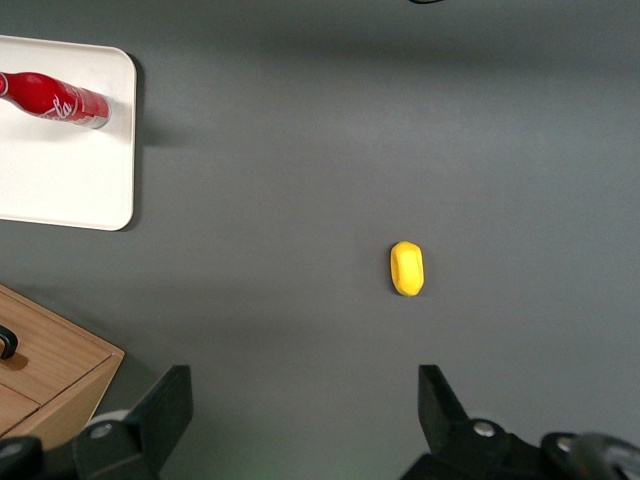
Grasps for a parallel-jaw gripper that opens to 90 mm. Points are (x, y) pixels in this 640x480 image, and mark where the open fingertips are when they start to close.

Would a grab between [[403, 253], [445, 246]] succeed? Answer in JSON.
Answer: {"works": false, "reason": "finger_hits_object"}

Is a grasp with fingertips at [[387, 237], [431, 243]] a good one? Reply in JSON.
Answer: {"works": false, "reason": "slips"}

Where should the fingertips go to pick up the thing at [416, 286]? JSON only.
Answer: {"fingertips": [[384, 268], [426, 264]]}

